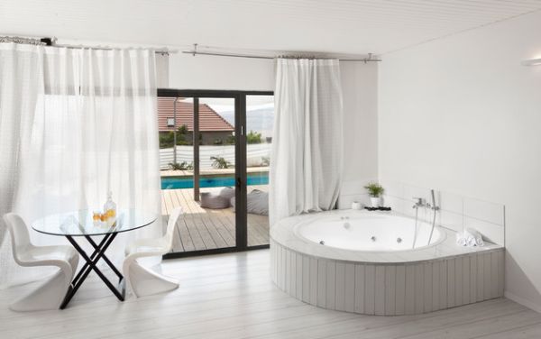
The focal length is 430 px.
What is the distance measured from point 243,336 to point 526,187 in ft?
8.40

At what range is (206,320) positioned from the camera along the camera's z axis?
3.39 metres

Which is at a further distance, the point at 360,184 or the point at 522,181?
the point at 360,184

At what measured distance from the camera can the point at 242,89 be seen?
506cm

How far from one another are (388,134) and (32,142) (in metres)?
3.99

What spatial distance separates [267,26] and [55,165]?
252 centimetres

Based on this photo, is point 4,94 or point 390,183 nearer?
point 4,94

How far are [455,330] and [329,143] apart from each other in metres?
2.68

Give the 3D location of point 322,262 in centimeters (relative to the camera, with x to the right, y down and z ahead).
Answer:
(43, 78, 359)

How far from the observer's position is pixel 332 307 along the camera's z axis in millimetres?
3549

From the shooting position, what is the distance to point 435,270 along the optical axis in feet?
11.5

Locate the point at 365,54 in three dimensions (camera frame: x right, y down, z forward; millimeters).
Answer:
(1179, -1424, 5340)

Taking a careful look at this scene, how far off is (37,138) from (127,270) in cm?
164

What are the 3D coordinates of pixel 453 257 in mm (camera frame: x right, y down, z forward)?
(1510, 727, 3564)

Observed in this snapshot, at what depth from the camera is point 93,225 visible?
372 cm

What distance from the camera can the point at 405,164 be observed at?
5.10 m

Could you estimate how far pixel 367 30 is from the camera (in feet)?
13.1

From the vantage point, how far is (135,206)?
4598 millimetres

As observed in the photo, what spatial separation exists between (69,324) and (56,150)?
71.6 inches

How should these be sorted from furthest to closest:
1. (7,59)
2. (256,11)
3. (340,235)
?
1. (340,235)
2. (7,59)
3. (256,11)

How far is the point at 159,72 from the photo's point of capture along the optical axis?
4668mm

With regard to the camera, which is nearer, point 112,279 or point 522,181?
point 522,181

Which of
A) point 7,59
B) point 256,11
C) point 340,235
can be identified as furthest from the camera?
point 340,235
